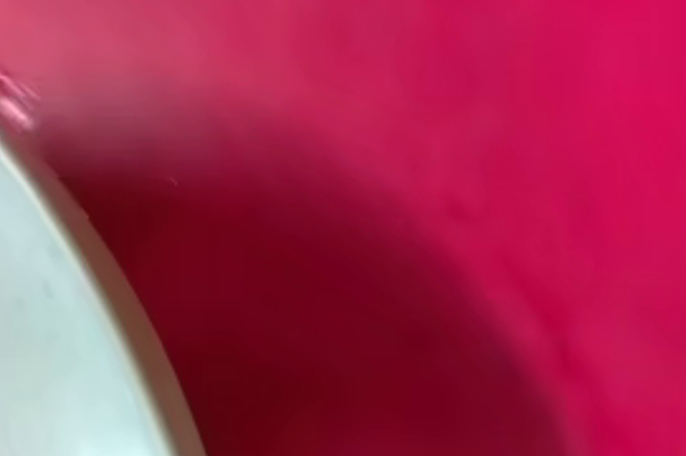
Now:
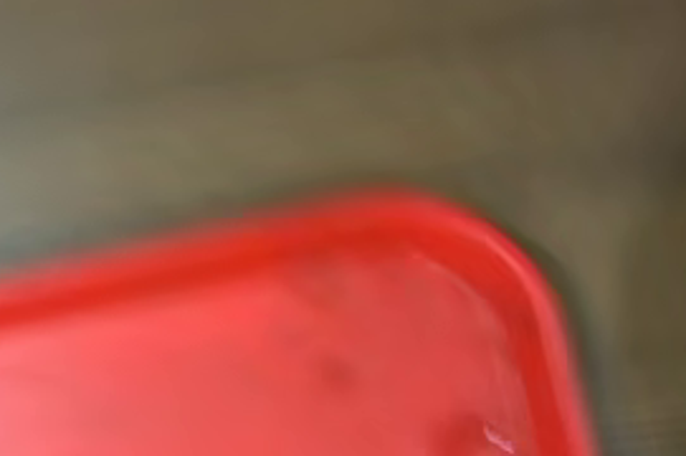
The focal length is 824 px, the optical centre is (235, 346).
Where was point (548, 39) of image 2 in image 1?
out of view
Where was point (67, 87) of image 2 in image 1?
out of view
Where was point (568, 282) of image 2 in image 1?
out of view
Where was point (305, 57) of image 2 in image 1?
out of view
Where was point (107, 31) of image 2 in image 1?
out of view
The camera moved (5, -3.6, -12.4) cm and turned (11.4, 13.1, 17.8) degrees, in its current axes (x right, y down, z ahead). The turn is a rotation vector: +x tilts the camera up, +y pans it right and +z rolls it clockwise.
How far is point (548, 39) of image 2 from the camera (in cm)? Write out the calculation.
Match in image 1: out of view, so can't triangulate
Depth ≈ 25.4 cm
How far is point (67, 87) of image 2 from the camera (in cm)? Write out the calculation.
Match in image 1: out of view, so can't triangulate
Depth ≈ 27.2 cm
